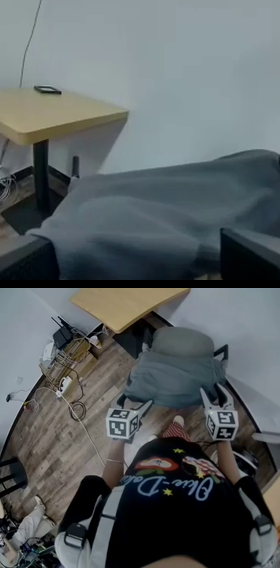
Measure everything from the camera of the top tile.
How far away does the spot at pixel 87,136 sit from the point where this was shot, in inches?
40.9 inches.
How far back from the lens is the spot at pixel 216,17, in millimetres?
622 millimetres.
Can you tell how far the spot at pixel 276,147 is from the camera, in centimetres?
64.4 centimetres.
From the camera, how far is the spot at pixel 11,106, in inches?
20.5 inches.
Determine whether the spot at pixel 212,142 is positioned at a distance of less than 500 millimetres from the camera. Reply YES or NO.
NO.
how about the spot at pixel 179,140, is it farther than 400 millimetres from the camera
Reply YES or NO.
YES.
